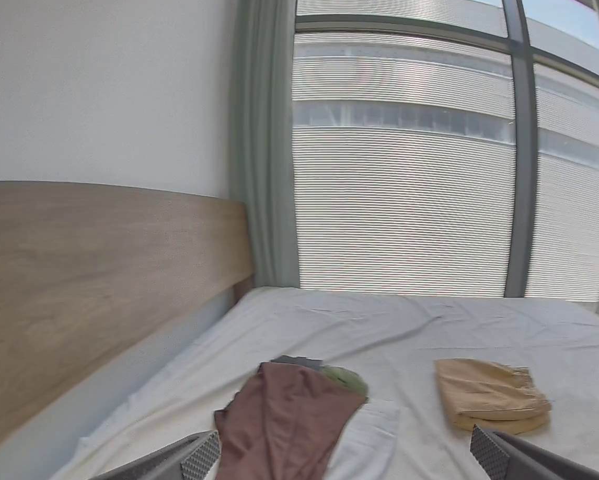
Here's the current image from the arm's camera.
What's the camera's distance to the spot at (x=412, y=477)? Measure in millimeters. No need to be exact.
roughly 301 mm
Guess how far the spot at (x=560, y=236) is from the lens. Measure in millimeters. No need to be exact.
roughly 1237 mm
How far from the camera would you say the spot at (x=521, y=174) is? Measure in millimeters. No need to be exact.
roughly 1319 mm
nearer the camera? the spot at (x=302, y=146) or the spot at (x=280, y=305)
the spot at (x=280, y=305)
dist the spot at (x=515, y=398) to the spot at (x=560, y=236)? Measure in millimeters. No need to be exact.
roughly 1485 mm
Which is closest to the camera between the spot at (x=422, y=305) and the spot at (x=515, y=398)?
the spot at (x=515, y=398)
